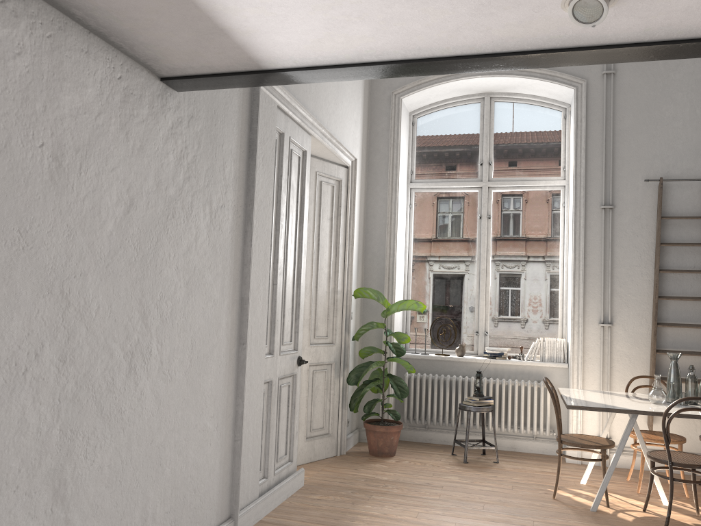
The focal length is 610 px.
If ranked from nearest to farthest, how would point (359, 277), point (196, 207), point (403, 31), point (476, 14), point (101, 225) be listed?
point (476, 14) < point (403, 31) < point (101, 225) < point (196, 207) < point (359, 277)

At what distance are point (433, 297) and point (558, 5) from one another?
5.04 meters

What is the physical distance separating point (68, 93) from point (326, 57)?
1.02 metres

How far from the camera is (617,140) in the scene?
604 cm

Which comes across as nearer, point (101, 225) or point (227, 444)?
point (101, 225)

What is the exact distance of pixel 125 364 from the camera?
265 centimetres

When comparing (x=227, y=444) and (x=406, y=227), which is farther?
(x=406, y=227)

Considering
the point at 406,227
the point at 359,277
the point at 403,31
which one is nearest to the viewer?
the point at 403,31

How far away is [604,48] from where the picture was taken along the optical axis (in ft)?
7.63

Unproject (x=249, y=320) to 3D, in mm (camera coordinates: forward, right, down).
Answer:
(3859, -642, 334)

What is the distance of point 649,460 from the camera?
4.73 metres

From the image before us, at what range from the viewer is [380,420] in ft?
20.2

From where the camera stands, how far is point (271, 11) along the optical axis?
2167 mm

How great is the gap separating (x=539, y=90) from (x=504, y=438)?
3.74 m

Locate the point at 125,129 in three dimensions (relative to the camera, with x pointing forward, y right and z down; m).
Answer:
(2.62, -0.97, -0.60)

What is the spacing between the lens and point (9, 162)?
203 centimetres

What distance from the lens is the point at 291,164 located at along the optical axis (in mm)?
4595

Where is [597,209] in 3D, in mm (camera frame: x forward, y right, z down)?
(6046, 2465, -587)

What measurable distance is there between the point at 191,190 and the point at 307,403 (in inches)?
114

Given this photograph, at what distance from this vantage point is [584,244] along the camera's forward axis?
6.05m

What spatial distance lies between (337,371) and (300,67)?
3.71 metres

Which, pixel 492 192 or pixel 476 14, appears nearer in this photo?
pixel 476 14

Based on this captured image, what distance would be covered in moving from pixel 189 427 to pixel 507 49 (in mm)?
2374
